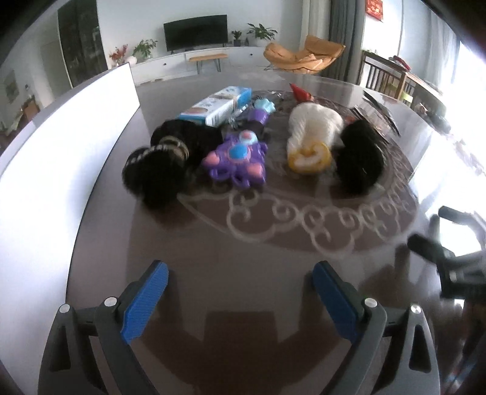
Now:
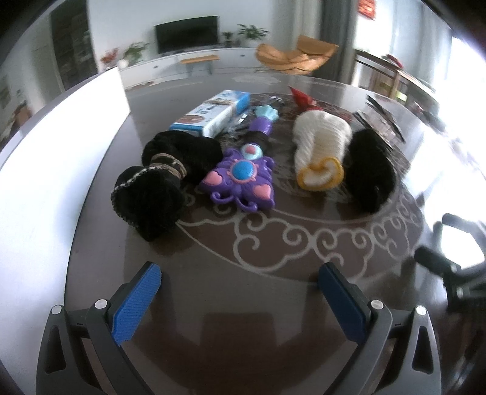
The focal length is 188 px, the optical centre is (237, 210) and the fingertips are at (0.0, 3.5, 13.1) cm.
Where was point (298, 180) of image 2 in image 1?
[289, 163]
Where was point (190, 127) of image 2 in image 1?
[194, 117]
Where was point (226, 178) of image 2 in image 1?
[224, 158]
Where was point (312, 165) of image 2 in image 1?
[303, 150]
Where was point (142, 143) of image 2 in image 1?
[150, 132]
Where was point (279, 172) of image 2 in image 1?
[273, 157]
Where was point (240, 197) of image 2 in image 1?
[235, 175]
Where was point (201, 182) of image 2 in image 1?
[201, 161]
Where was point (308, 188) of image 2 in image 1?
[297, 170]
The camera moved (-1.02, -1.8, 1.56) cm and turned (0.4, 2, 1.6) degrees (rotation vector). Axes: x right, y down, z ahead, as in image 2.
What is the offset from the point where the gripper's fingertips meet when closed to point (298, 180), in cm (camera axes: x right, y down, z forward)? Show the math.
In image 1: (289, 163)
Lens distortion: small
Corrected for the turn = (289, 163) rotated by (-0.4, -2, -1.6) degrees = (281, 163)
Shift in x = 281 − 298 = -17 px
Pixels from centre = 281 − 237 = 44 px
Depth = (focal length × move right − pixels from centre × move ahead) ÷ shift = (188 × (-1.02) − 44 × 1.56) ÷ (-17) = (-191.76 − 68.64) ÷ (-17) = -260.4 ÷ (-17) = 15.3 cm
Right of the camera ≈ 5.2 cm
Down from the camera ≈ -2.6 cm
From the fingertips = (right, down, depth) − fingertips = (5.2, -2.6, 15.3) − (0.0, 3.5, 13.1) = (5.2, -6.1, 2.2) cm
Between the fingers? no
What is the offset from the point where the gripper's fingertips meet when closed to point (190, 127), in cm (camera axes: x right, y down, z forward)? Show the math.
In image 1: (194, 117)
Lens distortion: too large to triangulate
Estimated depth ≈ 16.5 cm
Right of the camera ≈ -4.6 cm
Down from the camera ≈ -8.1 cm
From the fingertips = (right, down, depth) − fingertips = (-4.6, -8.1, 16.5) − (0.0, 3.5, 13.1) = (-4.6, -11.6, 3.4) cm
Between the fingers? no
